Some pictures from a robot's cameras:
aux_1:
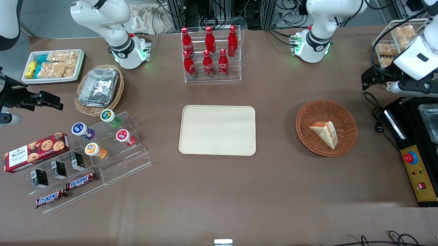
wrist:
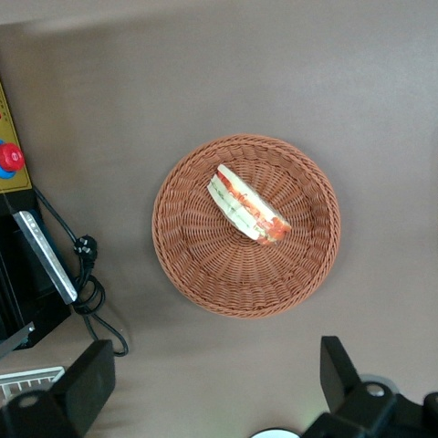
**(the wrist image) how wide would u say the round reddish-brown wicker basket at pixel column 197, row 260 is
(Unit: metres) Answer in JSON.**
{"answer_m": 0.291}

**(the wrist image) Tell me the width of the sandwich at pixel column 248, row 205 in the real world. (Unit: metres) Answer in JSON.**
{"answer_m": 0.056}

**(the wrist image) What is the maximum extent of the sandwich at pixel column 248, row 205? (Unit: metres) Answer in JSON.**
{"answer_m": 0.143}

